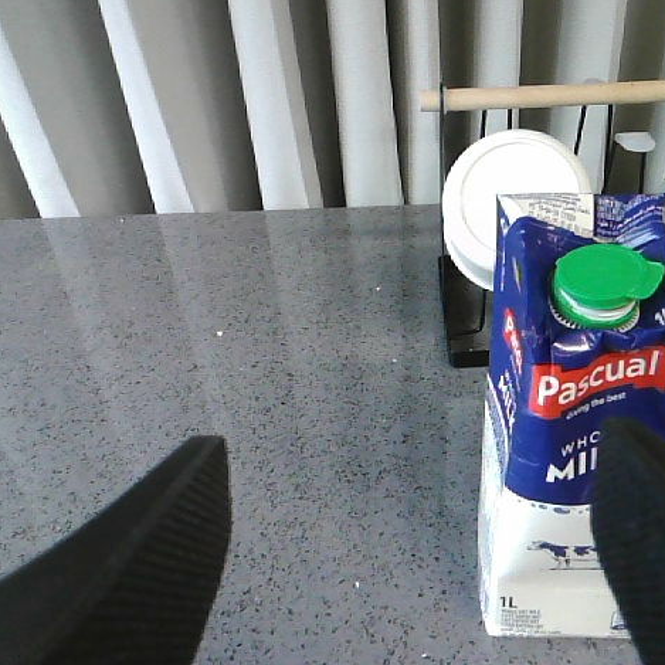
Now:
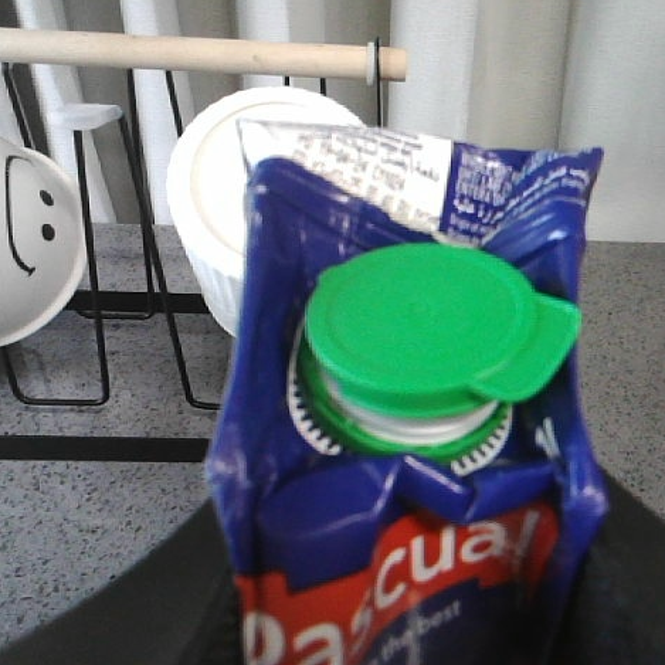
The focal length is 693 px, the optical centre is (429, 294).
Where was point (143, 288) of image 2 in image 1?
hidden
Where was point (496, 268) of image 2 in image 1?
moved
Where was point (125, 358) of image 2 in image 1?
hidden
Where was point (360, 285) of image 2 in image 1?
moved
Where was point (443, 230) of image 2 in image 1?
moved
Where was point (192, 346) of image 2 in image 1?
hidden
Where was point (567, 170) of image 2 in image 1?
moved
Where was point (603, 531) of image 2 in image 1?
on the gripper
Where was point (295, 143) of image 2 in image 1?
moved
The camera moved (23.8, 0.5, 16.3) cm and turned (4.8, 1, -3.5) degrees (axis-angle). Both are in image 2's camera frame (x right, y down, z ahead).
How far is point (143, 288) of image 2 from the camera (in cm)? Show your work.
In image 1: hidden, so can't triangulate
Depth by eye ~ 45.7 cm
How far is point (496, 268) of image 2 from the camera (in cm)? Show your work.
In image 1: it moved, so can't triangulate
Depth by eye ~ 8.7 cm
